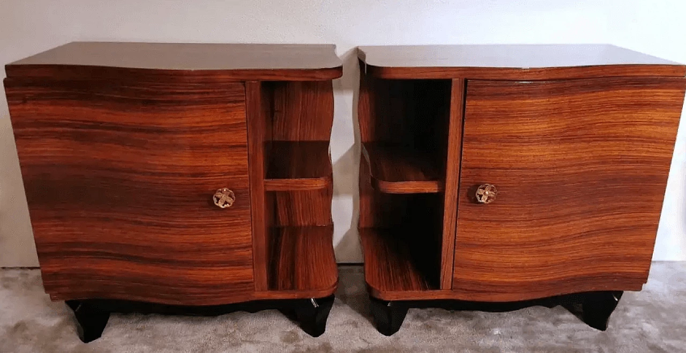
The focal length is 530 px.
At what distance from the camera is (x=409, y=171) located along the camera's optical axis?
3.35 ft

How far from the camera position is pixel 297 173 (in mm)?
994

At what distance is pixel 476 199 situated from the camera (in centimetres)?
95

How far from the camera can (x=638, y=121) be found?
0.92 m

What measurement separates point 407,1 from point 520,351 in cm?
75

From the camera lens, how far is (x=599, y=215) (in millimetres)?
971

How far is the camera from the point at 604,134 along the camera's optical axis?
919mm

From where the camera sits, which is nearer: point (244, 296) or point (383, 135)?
point (244, 296)

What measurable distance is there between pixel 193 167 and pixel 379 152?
419mm

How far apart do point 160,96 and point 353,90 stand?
0.49 m

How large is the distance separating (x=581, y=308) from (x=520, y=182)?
15.8 inches

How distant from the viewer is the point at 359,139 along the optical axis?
1255mm

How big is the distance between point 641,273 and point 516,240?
267 mm

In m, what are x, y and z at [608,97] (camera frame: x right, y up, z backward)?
(0.45, 0.13, -0.90)

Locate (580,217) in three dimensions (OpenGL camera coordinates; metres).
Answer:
(0.43, -0.07, -0.97)

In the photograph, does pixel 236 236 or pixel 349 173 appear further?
pixel 349 173

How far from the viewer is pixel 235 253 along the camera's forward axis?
38.1 inches

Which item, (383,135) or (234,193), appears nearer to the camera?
(234,193)

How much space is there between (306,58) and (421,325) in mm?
579

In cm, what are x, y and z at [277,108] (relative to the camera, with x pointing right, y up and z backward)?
(-15, 15, -120)

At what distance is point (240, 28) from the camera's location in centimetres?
117
